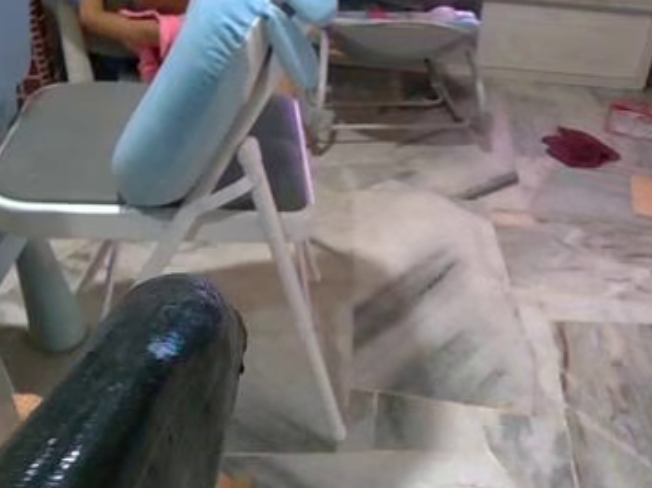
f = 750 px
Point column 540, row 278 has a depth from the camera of 145 centimetres.
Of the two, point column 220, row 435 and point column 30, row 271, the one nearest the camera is point column 220, row 435.
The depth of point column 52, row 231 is 88 centimetres.
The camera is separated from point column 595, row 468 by 106 centimetres.
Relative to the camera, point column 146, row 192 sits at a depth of 83 centimetres.
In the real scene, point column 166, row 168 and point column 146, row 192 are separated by 5 centimetres, point to point.
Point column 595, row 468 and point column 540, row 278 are 48 centimetres apart.
